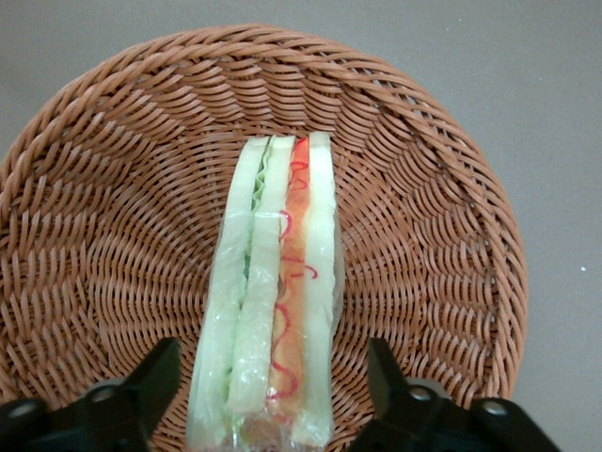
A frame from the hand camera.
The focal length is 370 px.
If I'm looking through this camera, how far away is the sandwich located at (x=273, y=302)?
approximately 13.7 cm
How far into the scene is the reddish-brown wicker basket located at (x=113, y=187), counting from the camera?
approximately 22.5 cm
